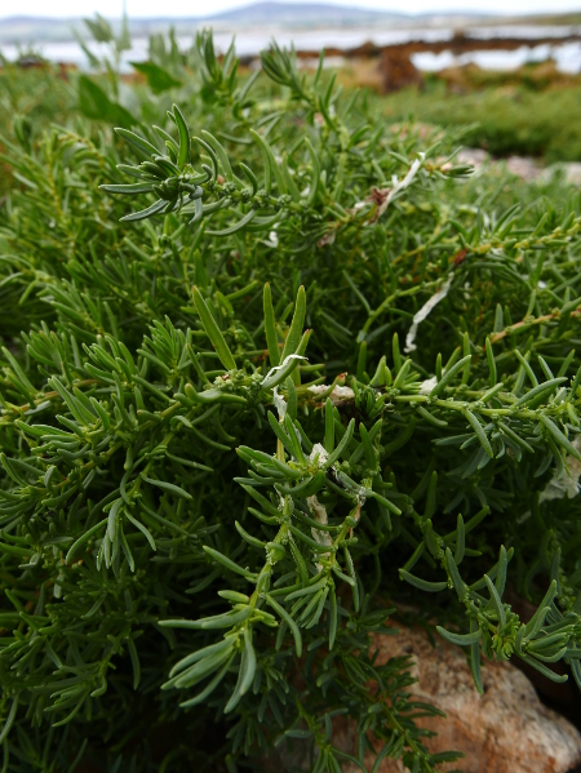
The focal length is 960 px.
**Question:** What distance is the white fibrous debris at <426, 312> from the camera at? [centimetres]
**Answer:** 36.8

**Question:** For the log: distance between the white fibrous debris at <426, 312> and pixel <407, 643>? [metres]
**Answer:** 0.149

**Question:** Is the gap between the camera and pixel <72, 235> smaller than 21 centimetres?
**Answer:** no

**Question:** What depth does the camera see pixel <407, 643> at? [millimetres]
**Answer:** 418

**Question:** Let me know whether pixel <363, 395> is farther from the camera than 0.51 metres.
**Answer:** no

